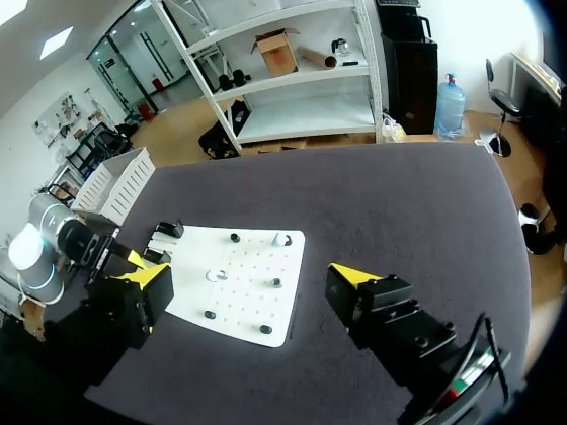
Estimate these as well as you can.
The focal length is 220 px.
Pixel x=148, y=138 or pixel x=378, y=240: which one is nearer the camera? Reply in plain English. Answer: Pixel x=378, y=240, it seems.
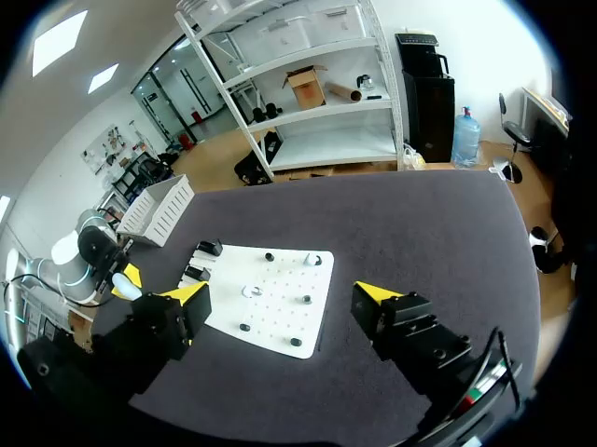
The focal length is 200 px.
Pixel x=238, y=353 or pixel x=312, y=121: which one is nearer the camera? Reply in plain English. Answer: Pixel x=238, y=353, it seems.
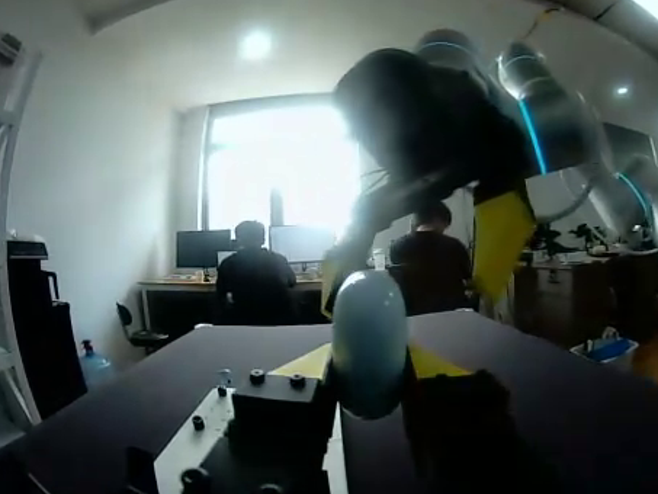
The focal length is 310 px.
Pixel x=209, y=21 or pixel x=159, y=58: which one is nearer the camera? Reply in plain English. Answer: Pixel x=209, y=21, it seems.
